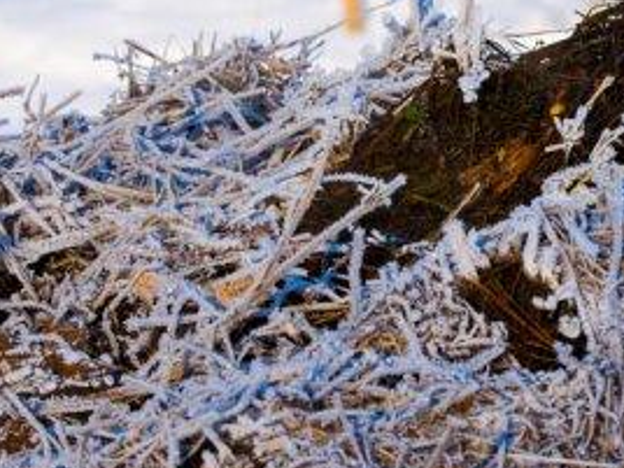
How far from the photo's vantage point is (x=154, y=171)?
9.92 feet

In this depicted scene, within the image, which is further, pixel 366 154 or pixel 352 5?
pixel 352 5

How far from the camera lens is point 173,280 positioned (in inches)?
104

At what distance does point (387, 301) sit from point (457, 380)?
215 mm

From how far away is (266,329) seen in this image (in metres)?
2.56

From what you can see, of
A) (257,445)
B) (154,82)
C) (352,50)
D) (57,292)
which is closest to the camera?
(257,445)

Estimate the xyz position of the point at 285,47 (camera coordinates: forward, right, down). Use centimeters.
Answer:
(333, -6, -42)

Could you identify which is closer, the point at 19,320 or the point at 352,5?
the point at 19,320

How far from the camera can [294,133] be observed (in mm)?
3043

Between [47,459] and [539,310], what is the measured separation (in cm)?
85

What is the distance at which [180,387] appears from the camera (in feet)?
8.15

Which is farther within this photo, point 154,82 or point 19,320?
point 154,82

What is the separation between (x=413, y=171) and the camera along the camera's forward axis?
2.83m

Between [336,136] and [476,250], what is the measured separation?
455 millimetres

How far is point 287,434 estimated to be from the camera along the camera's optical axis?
2.37 meters

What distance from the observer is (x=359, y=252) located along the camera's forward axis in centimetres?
257

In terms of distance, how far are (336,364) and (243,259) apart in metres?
0.32

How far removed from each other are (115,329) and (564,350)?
825mm

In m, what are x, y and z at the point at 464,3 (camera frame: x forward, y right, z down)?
(2.98, 0.31, -0.47)

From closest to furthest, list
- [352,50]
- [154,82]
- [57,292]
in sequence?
[57,292], [154,82], [352,50]

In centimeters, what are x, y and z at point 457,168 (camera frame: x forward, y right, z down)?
(282, 28, -12)

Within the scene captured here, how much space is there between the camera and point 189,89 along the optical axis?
3.27 metres

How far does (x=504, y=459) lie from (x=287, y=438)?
34 cm
